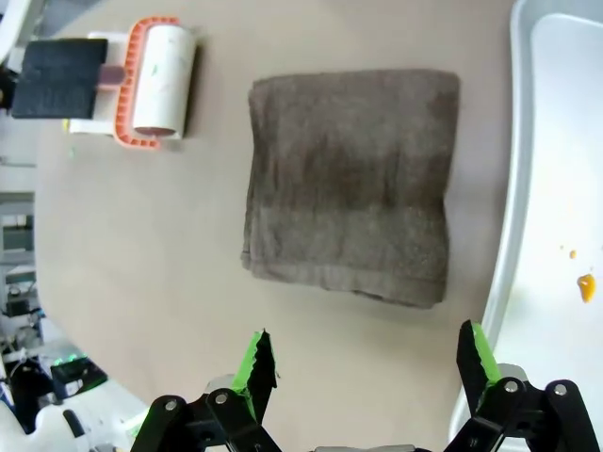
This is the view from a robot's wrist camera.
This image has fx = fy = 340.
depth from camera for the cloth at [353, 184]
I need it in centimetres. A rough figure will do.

23

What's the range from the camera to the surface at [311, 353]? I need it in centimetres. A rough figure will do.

27

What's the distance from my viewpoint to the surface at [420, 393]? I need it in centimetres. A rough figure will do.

22

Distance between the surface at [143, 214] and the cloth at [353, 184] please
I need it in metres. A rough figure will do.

0.25

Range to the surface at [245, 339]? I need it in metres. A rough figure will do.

0.30

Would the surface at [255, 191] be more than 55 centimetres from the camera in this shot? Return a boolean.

false

